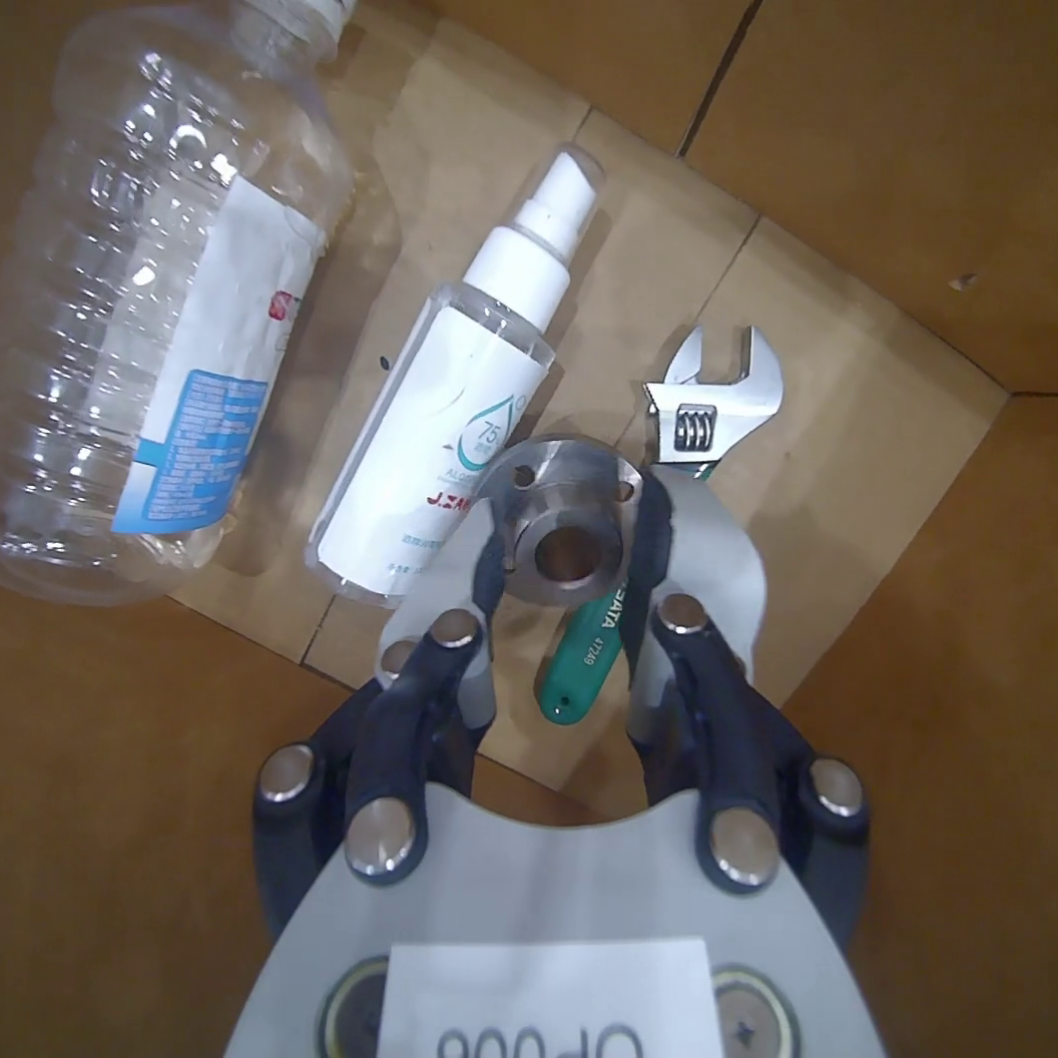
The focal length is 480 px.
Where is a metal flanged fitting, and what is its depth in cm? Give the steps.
Pixel: (566, 497)
Endpoints: (542, 604), (566, 436)
Size in pixels = √((566 - 542)² + (604 - 436)²) = 170 px
Physical size ≈ 4.5 cm
Distance = focal length · physical size / size in pixels = 480 · 4.5 / 170 = 12.7 cm
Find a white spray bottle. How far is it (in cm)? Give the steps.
Pixel: (468, 369)
Endpoints: (347, 596), (586, 153)
Size in pixels = √((586 - 347)² + (596 - 153)²) = 503 px
Physical size ≈ 14.3 cm
Distance = focal length · physical size / size in pixels = 480 · 14.3 / 503 = 13.6 cm
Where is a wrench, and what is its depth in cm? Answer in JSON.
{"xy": [704, 420], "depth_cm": 15.4}
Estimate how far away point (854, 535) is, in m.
0.172
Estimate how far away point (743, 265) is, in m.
0.150
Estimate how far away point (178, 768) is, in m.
0.128
